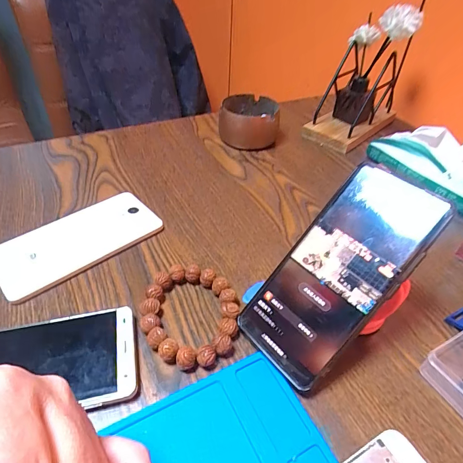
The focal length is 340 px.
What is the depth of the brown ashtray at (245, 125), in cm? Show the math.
Edges: (218, 121), (279, 121)
Real span ~ 9.1 cm
Span in pixels = 279 - 218 = 61 px
Depth = focal length * real span / span in pixels = 340 * 9.1 / 61 = 50.7 cm
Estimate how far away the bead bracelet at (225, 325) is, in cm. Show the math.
Edges: (190, 265), (190, 372)
Real span ~ 8.7 cm
Span in pixels = 372 - 265 = 107 px
Depth = focal length * real span / span in pixels = 340 * 8.7 / 107 = 27.6 cm
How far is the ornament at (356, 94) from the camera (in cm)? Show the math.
Edges: (423, 0), (344, 153)
Real span ~ 25.2 cm
Span in pixels = sqrt((423 - 344)**2 + (153 - 0)**2) = 172 px
Depth = focal length * real span / span in pixels = 340 * 25.2 / 172 = 49.8 cm
